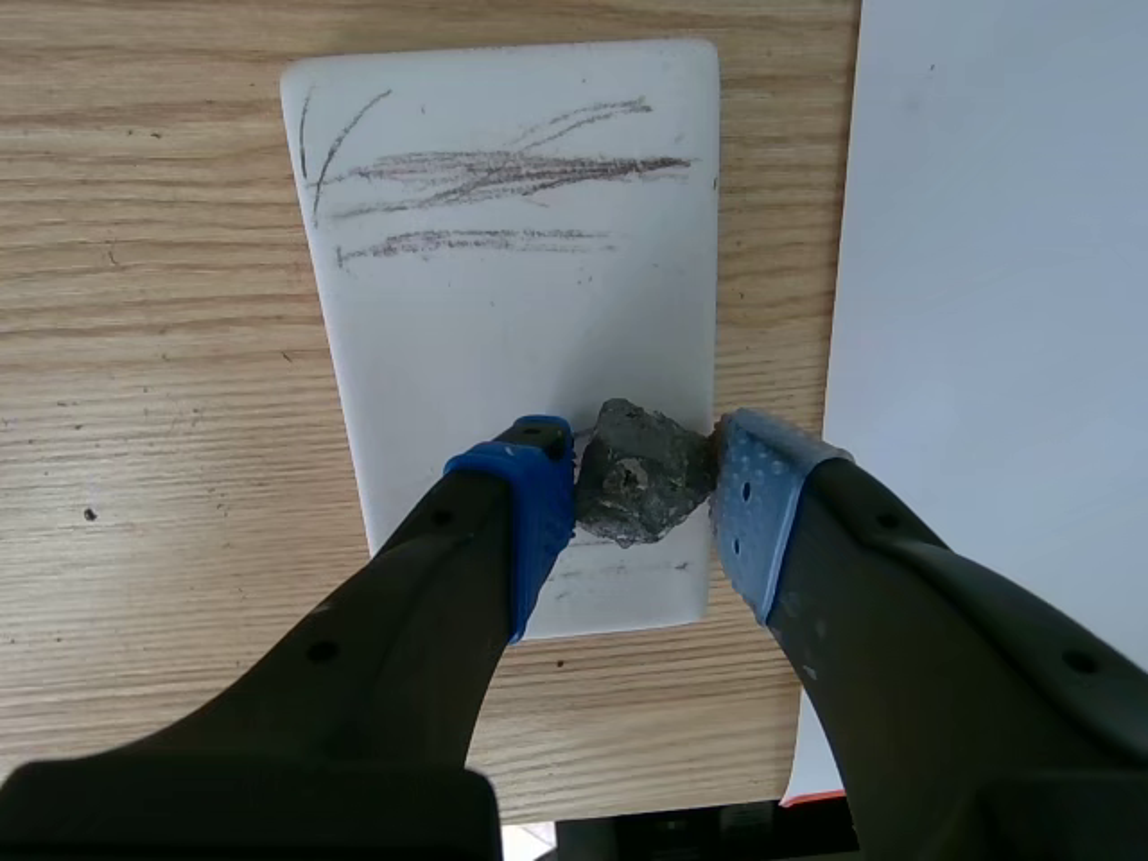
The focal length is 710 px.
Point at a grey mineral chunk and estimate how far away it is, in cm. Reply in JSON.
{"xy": [635, 478], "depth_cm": 12.6}
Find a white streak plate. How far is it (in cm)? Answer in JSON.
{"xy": [485, 304], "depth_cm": 10.8}
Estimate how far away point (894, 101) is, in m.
0.111
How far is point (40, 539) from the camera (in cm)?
13.4
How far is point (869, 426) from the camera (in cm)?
13.4
